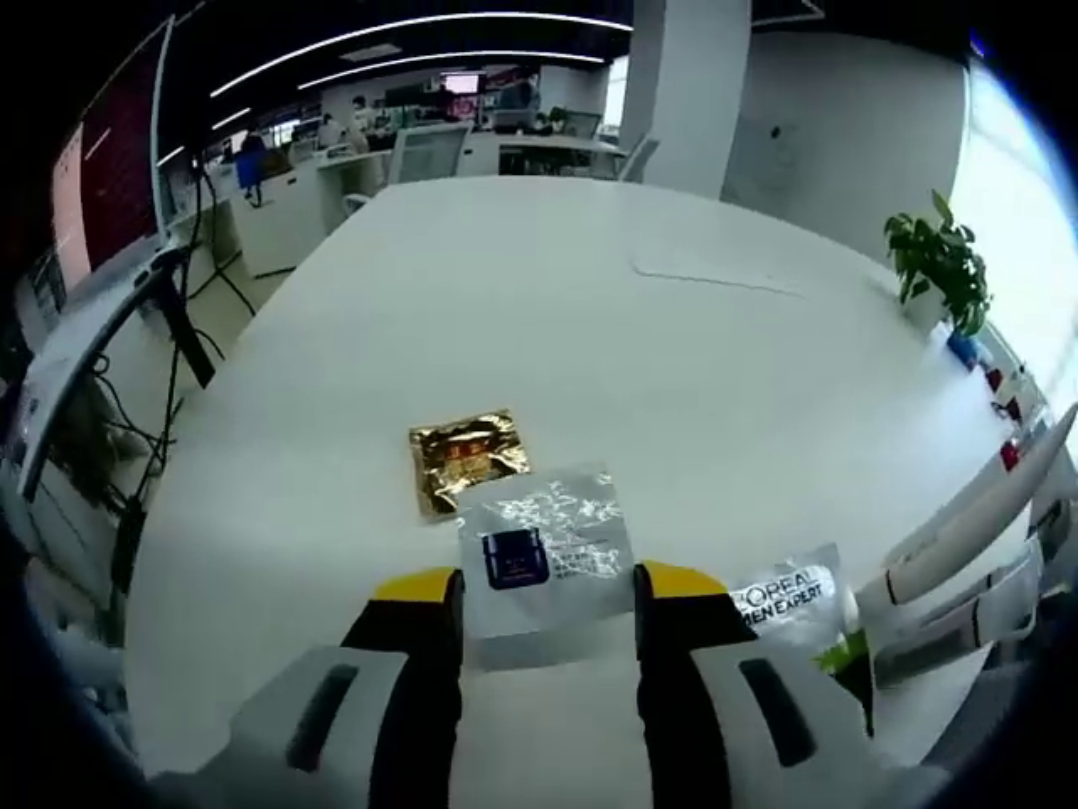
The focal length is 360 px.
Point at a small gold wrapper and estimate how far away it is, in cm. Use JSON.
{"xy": [474, 450], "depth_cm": 20.0}
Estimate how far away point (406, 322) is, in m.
0.29
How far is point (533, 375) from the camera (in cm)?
25.0
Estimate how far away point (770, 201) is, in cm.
229.8
